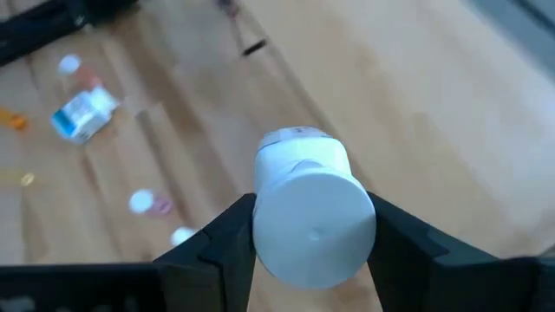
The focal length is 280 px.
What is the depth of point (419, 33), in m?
0.282
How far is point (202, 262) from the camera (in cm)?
5.8
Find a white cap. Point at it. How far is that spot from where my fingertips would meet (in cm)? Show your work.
Where the fingertips would meet: pixel (310, 203), depth: about 10.9 cm
White cap: pixel (141, 202), depth: about 33.3 cm
Forward = object depth - fingertip depth = 33.3 - 10.9 = 22.4 cm
Right of the fingertips: about -17.9 cm
Down from the fingertips: about 3.7 cm
Straight-line distance = sqrt(forward^2 + right^2 + down^2) = sqrt(22.4^2 + (-17.9)^2 + 3.7^2) = 28.9 cm
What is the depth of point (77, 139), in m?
0.414
